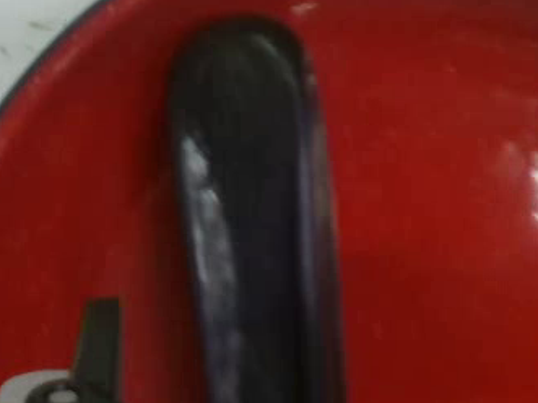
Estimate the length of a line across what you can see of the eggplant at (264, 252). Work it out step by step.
Real size ≈ 3.6 cm
Opposite edges: (188, 262), (334, 243)
Apparent size = √((334 - 188)² + (262 - 243)²) = 147 px
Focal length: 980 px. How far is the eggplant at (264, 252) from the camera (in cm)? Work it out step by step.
Distance from the camera = focal length · real size / apparent size = 980 · 3.6 / 147 = 24.0 cm
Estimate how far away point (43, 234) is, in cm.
27.5
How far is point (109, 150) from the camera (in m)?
0.28
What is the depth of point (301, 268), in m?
0.23
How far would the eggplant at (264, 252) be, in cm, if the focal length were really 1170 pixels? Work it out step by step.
Distance from the camera = focal length · real size / apparent size = 1170 · 3.6 / 147 = 28.7 cm
